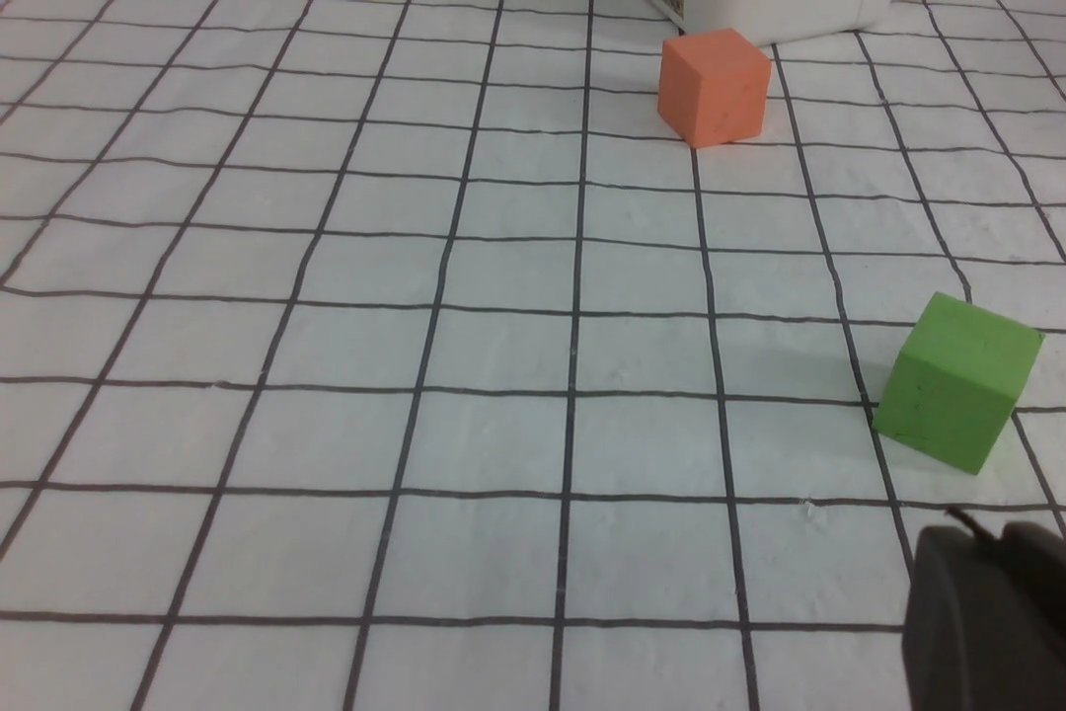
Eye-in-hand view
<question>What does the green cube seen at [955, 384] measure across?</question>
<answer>roughly 3.4 centimetres</answer>
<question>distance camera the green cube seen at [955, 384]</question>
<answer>roughly 25.2 centimetres</answer>
